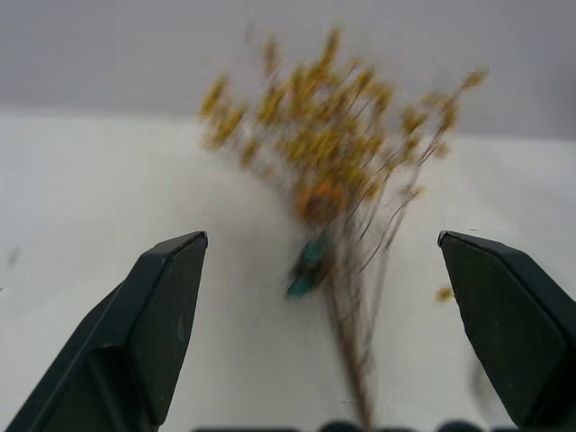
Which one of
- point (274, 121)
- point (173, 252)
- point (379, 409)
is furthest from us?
point (274, 121)

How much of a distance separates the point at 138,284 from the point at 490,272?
0.250 ft

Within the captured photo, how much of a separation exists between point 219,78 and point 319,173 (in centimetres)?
12.6

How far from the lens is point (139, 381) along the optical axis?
0.06 meters

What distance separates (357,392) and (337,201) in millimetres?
135

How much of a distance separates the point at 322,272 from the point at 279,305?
0.04 metres

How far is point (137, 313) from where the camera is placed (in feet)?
0.21

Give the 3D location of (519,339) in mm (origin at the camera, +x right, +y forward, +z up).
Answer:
(46, 70, -24)

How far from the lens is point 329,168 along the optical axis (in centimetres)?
29.0

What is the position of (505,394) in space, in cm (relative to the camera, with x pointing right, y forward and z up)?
(4.6, 7.5, -3.8)

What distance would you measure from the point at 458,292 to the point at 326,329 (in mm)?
147

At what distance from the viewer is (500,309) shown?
0.08m

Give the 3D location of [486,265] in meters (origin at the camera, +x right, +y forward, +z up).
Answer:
(0.046, 0.082, -0.011)

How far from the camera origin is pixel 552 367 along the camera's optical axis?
0.06 meters

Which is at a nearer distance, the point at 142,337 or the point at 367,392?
the point at 142,337

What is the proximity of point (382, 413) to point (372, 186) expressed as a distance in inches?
6.49

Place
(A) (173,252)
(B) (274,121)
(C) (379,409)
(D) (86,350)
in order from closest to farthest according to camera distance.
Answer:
(D) (86,350) < (A) (173,252) < (C) (379,409) < (B) (274,121)

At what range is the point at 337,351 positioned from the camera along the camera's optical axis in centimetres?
22.5

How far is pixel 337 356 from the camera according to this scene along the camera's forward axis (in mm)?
223

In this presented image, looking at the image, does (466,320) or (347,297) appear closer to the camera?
(466,320)

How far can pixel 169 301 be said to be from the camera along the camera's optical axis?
0.245 ft

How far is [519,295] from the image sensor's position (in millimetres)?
70

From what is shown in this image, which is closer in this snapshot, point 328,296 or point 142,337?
point 142,337
